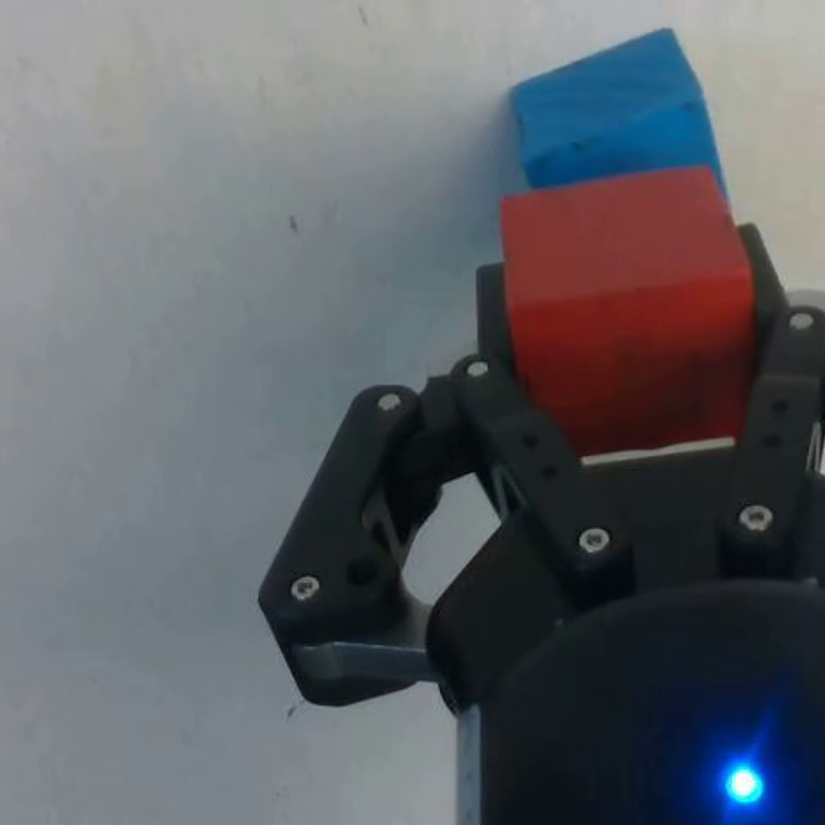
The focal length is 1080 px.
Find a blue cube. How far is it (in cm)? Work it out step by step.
Location: (613, 111)
Endpoints: (519, 149), (707, 108)
Apparent size = √((707 - 519)² + (149 - 108)²) = 192 px
Real size ≈ 4.9 cm
Distance from the camera = focal length × real size / apparent size = 1080 × 4.9 / 192 = 27.6 cm
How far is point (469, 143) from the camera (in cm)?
32.9
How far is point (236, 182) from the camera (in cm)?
33.4
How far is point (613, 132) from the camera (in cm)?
27.6
